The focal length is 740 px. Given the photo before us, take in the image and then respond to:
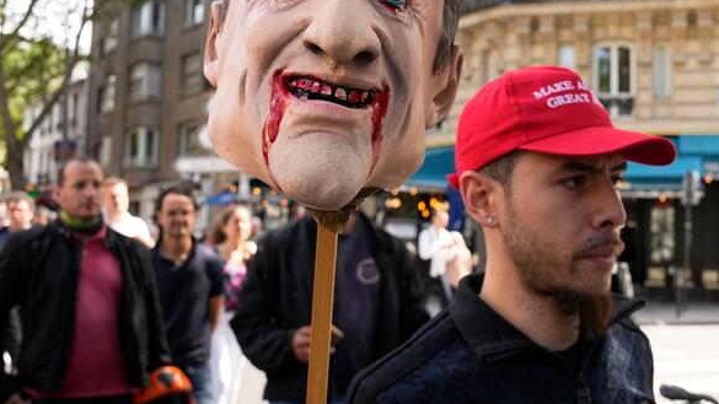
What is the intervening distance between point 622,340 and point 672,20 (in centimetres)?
1837

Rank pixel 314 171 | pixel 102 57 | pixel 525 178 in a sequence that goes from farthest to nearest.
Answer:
1. pixel 102 57
2. pixel 525 178
3. pixel 314 171

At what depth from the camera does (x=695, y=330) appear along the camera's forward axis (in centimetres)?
1277

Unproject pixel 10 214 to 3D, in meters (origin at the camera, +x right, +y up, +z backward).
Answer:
(-3.08, -0.12, -6.92)

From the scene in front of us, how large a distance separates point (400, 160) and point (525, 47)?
18713 millimetres

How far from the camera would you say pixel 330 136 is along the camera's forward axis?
993 millimetres

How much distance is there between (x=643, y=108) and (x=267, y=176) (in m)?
18.7

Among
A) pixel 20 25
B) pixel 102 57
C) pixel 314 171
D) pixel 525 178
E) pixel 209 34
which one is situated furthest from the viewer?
pixel 102 57

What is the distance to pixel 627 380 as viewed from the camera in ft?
5.22

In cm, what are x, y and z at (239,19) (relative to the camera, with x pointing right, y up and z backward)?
(-17, 26, -111)

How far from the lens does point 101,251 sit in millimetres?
3778

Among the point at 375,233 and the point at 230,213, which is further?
the point at 230,213

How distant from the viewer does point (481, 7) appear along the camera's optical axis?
1923 cm

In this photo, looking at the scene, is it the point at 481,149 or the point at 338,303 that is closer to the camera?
the point at 481,149

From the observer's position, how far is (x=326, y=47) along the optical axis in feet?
3.31

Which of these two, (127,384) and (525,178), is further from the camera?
(127,384)

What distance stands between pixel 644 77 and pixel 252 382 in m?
13.5

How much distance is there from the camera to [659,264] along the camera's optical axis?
710 inches

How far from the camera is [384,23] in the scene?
1.05 metres

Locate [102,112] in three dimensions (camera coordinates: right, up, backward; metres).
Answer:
(-11.73, 4.07, -35.73)

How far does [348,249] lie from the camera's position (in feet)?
11.6

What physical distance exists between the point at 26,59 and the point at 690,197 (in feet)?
57.4

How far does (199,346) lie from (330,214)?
388cm
